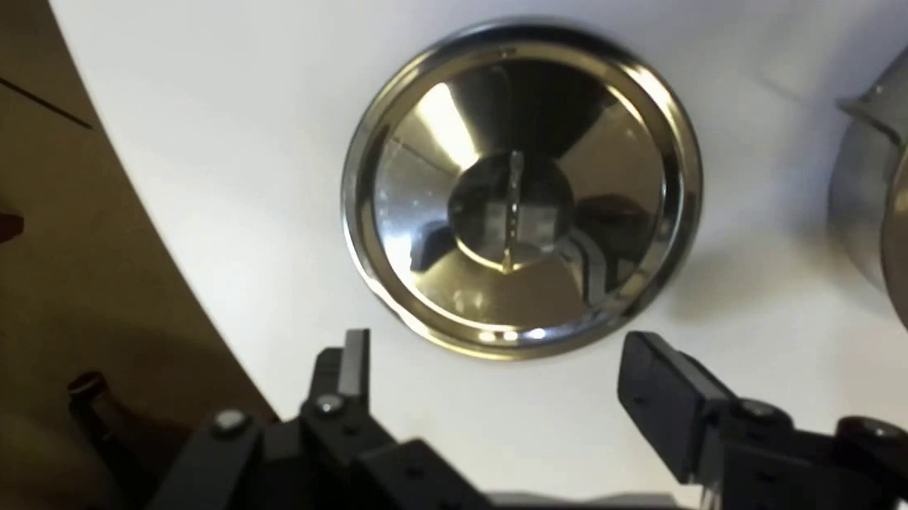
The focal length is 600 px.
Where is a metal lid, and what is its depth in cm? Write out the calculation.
Location: (524, 164)
Edges: (398, 315), (643, 64)
Apparent size = sqrt((643 - 398)^2 + (315 - 64)^2) = 351 px
Actual size: about 10.0 cm
Depth = focal length * actual size / apparent size = 600 * 10.0 / 351 = 17.1 cm
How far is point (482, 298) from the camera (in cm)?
19.2
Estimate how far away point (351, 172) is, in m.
0.18
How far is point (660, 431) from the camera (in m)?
0.14
